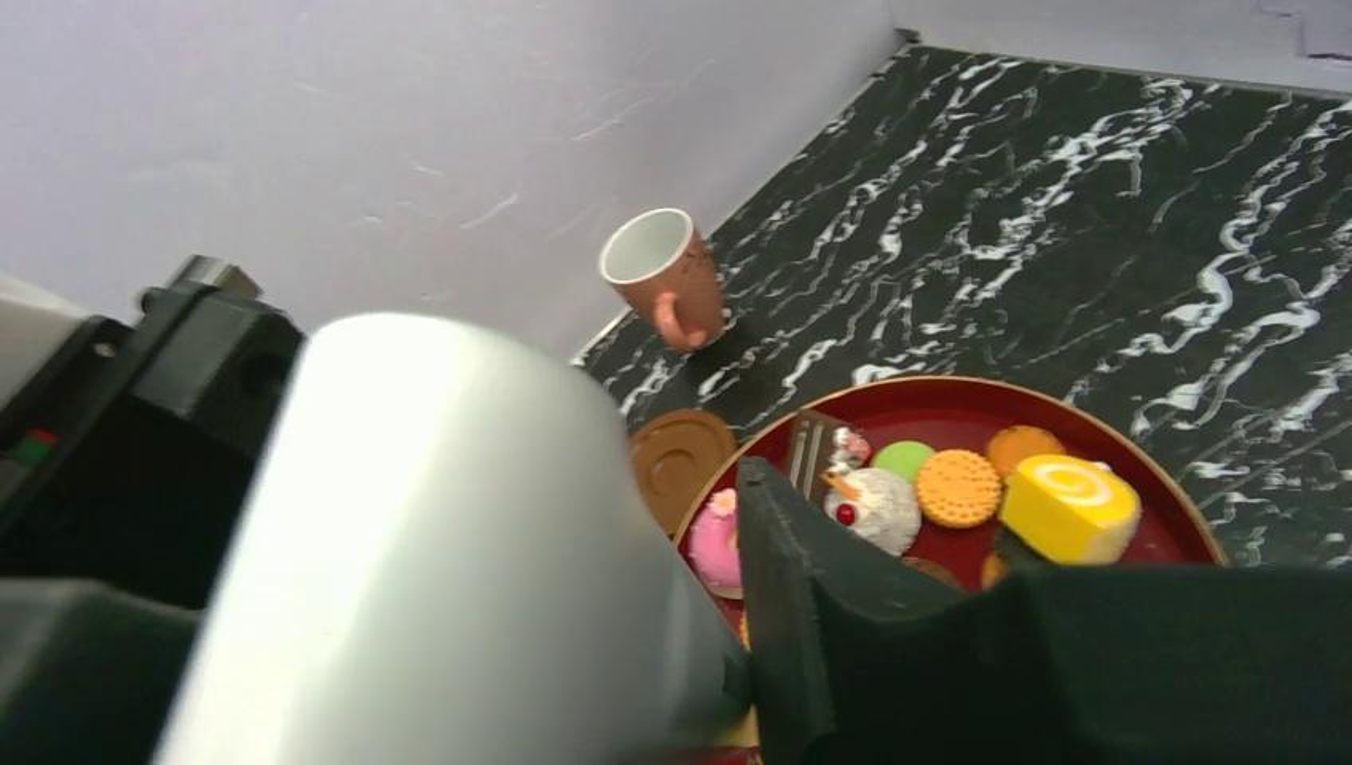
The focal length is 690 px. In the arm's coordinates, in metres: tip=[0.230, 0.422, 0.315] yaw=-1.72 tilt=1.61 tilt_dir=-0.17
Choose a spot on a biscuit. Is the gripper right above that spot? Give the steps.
Biscuit: at (960, 485)
Spot straight below the gripper: below the image
Gap right in the image ≈ 0.060 m
Gap up in the image ≈ 0.141 m
Image right, in the arm's axes = (cos(yaw), sin(yaw)) = (cos(-1.72), sin(-1.72)) = (-0.149, -0.989)
Image up, in the arm's axes = (-sin(yaw), cos(yaw)) = (0.989, -0.149)
Move = gap right × image right + gap up × image up = 0.060 × (-0.149, -0.989) + 0.141 × (0.989, -0.149) = (0.131, -0.080) m
Target = tip + move = (0.230, 0.422) + (0.131, -0.080) = (0.361, 0.342) m
Length of the move = √(0.131² + (-0.080)²) = 0.153 m
Lined up (within 0.02 m)? 0.153 ≥ 0.02, so no
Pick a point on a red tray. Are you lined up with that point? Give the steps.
Red tray: at (946, 413)
Spot straight below the gripper: below the image
Gap right in the image ≈ 0.066 m
Gap up in the image ≈ 0.203 m
Image right, in the arm's axes = (cos(yaw), sin(yaw)) = (cos(-1.72), sin(-1.72)) = (-0.149, -0.989)
Image up, in the arm's axes = (-sin(yaw), cos(yaw)) = (0.989, -0.149)
Move = gap right × image right + gap up × image up = 0.066 × (-0.149, -0.989) + 0.203 × (0.989, -0.149) = (0.191, -0.096) m
Target = tip + move = (0.230, 0.422) + (0.191, -0.096) = (0.421, 0.326) m
Length of the move = √(0.191² + (-0.096)²) = 0.214 m
Lined up (within 0.02 m)? 0.214 ≥ 0.02, so no
